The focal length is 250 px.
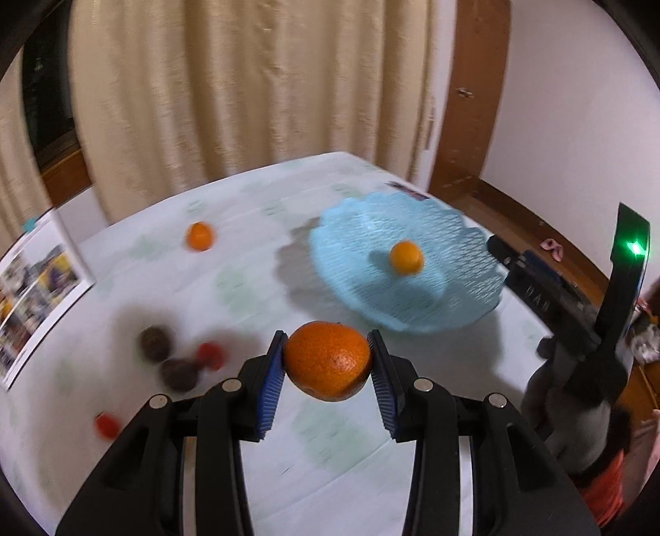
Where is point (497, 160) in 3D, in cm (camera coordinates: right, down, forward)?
(156.7, -103.5, 178.7)

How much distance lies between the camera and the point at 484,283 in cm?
24.0

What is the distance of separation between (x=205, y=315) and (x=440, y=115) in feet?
4.957

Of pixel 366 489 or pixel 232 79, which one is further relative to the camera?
pixel 232 79

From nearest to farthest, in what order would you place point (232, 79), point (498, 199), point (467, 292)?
point (467, 292)
point (232, 79)
point (498, 199)

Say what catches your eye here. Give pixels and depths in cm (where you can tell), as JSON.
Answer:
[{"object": "photo sheet", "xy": [36, 285]}, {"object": "small orange", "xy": [407, 257], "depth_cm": 27.6}, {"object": "light blue lattice basket", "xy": [432, 301], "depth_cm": 26.6}]

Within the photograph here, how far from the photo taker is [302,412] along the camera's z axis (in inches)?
7.33

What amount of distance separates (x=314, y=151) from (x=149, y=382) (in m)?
0.824

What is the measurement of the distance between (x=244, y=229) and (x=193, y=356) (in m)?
0.202

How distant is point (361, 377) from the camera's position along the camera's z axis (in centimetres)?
9.6

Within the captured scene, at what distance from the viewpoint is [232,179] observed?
0.428 metres

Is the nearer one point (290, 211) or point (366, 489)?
point (366, 489)

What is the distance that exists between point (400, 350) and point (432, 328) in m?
0.041

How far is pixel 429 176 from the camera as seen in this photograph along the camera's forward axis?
4.785 ft

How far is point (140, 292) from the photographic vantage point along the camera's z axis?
10.39 inches

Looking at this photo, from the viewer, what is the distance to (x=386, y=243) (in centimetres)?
32.8

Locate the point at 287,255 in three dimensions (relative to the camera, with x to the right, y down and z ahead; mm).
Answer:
(-50, -22, 317)

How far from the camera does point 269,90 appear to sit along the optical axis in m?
0.513
